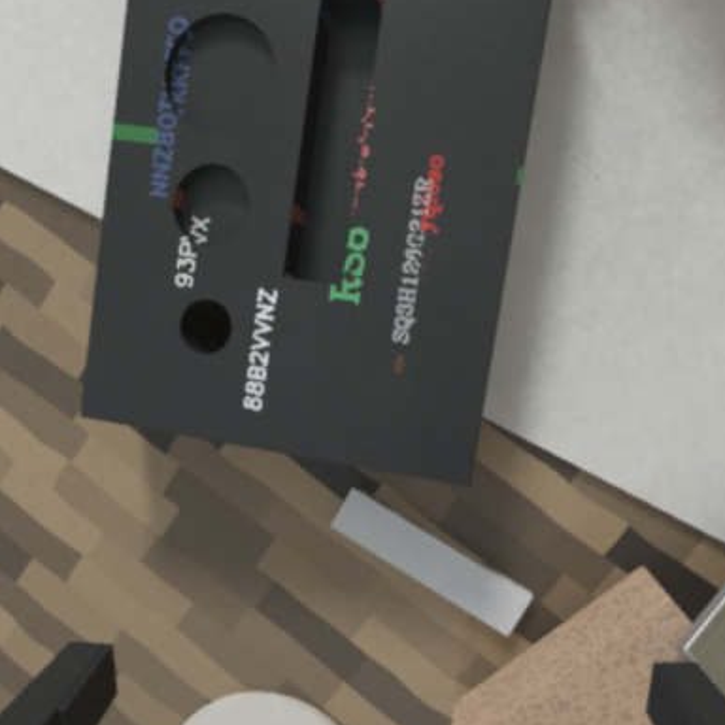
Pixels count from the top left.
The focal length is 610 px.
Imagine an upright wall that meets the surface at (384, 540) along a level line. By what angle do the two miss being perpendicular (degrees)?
0
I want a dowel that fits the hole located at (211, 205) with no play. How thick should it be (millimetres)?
25
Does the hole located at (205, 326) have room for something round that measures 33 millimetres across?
No.
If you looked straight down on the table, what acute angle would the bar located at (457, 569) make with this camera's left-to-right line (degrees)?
30
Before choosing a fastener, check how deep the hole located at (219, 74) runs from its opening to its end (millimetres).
4
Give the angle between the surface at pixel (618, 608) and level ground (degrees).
90
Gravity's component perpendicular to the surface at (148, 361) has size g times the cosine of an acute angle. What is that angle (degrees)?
0
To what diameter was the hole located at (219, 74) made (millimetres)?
36
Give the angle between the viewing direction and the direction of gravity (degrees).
11
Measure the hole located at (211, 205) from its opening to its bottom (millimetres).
6
